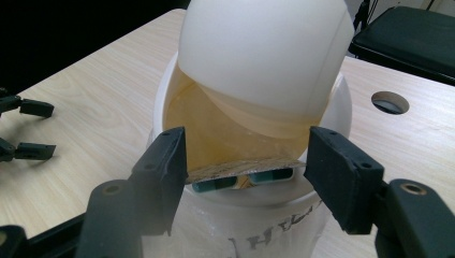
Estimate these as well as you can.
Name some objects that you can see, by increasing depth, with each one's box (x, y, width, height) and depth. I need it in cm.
white plastic bucket: [144, 53, 208, 205], 13.6 cm
black chair: [349, 1, 106, 85], 82.5 cm

